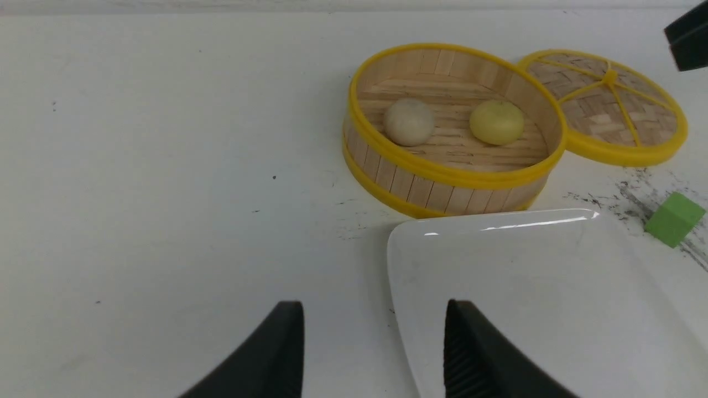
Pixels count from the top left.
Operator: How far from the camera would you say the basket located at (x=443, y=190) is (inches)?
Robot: about 17.8 in
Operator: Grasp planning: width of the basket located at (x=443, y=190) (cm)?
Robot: about 23.0 cm
